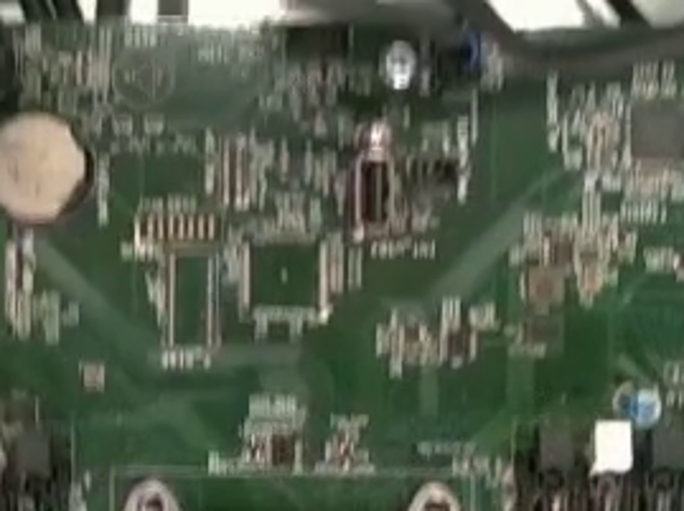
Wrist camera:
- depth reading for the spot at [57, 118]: 197 mm
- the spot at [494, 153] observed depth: 204 mm
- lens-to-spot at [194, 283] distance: 198 mm
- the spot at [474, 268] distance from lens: 202 mm
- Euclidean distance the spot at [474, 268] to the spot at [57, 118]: 87 mm
